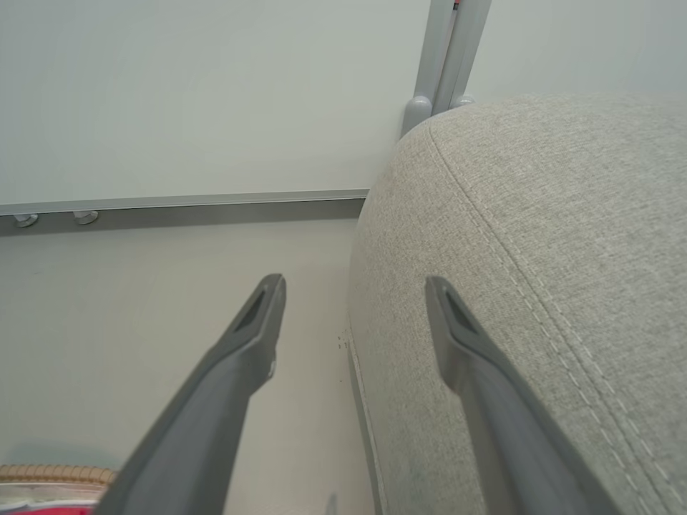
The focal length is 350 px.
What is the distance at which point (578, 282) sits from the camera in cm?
12.9

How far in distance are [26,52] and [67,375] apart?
36.5 cm

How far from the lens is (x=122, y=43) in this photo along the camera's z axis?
0.372 m

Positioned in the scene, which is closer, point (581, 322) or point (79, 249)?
point (581, 322)

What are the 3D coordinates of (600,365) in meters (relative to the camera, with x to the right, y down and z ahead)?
(0.084, 0.035, 0.112)

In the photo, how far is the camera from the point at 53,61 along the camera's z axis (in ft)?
1.217

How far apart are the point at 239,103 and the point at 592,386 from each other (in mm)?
457

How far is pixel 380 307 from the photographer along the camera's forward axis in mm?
224

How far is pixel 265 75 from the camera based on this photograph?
0.421 m

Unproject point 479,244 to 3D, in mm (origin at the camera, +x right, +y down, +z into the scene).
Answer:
(63, -6, 163)

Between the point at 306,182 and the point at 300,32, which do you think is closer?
the point at 300,32

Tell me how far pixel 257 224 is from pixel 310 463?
0.372m

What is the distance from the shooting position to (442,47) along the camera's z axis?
16.95 inches

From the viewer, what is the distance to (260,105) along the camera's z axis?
1.460ft

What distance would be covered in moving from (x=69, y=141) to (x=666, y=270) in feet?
1.913

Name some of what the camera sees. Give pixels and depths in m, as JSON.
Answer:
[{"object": "baseboard", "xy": [127, 204], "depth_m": 0.519}]

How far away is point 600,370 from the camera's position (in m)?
0.111

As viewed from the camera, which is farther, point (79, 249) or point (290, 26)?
point (79, 249)
